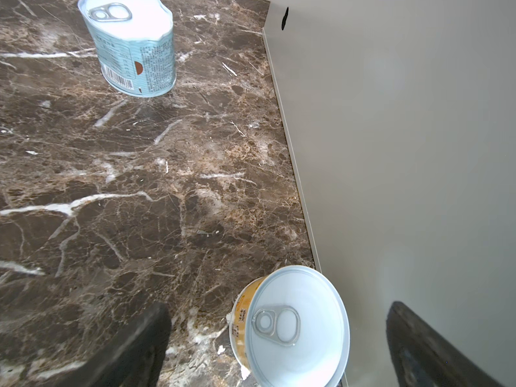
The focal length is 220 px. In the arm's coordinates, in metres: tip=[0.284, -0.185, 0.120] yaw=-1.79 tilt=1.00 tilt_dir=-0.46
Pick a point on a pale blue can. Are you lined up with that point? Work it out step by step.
Pale blue can: at (136, 57)
Spot straight below the gripper: (243, 318)
Error right in the picture ~ -0.114 m
Error up in the picture ~ 0.202 m
Picture right, in the arm's axes = (cos(yaw), sin(yaw)) = (cos(-1.79), sin(-1.79)) = (-0.217, -0.976)
Picture up, in the arm's axes = (-sin(yaw), cos(yaw)) = (0.976, -0.217)
Move = error right * picture right + error up * picture up = -0.114 * (-0.217, -0.976) + 0.202 * (0.976, -0.217) = (0.222, 0.067) m
New position = tip + move = (0.284, -0.185) + (0.222, 0.067) = (0.506, -0.118) m
Distance to move = sqrt(0.222**2 + 0.067**2) = 0.232 m
Lined up (within 0.02 m)? 0.232 >= 0.02, so no
